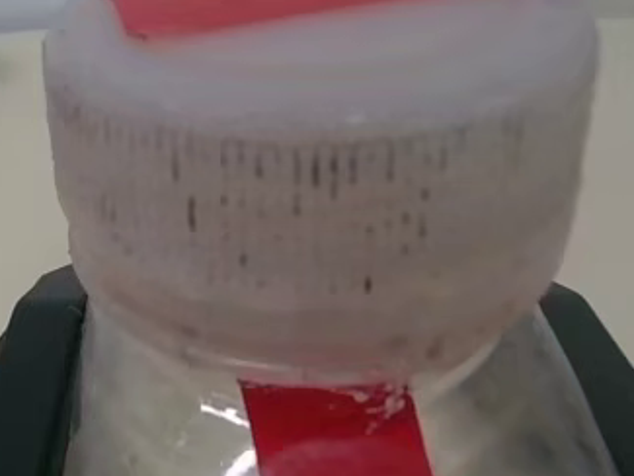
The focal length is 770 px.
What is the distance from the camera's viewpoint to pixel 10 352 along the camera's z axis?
0.225 feet

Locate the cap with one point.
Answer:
[322,143]

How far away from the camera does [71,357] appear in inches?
2.70

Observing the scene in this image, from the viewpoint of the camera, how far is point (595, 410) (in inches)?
2.84

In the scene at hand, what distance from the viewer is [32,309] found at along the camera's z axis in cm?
7.3
